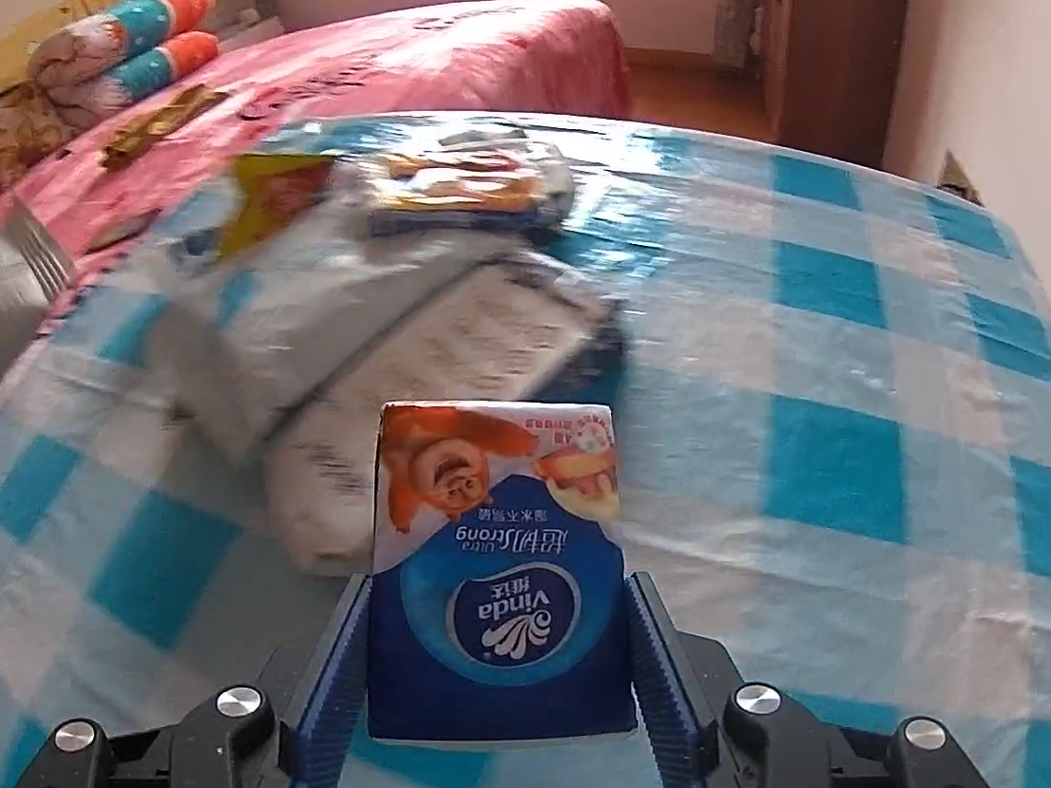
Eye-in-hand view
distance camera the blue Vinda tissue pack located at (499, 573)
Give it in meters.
0.11 m
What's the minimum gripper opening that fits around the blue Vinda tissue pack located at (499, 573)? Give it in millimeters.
51 mm
